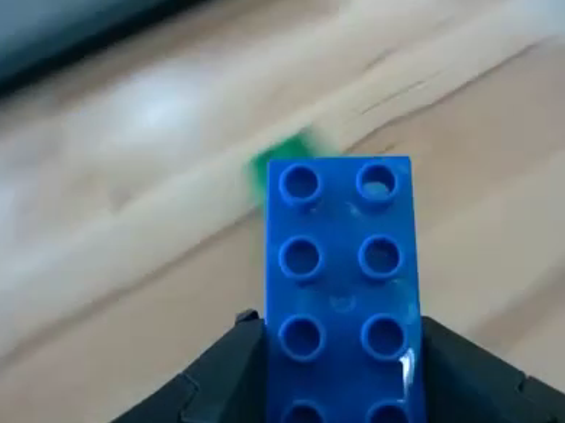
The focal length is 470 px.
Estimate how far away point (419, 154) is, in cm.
21.9
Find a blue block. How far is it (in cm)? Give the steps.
Location: (345, 388)
Endpoints: (265, 310), (419, 310)
Span in the image = 419 - 265 = 154 px
Real span ≈ 3.1 cm
Depth = focal length · real span / span in the image = 470 · 3.1 / 154 = 9.5 cm
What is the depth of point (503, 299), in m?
0.19
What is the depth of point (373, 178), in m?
0.10
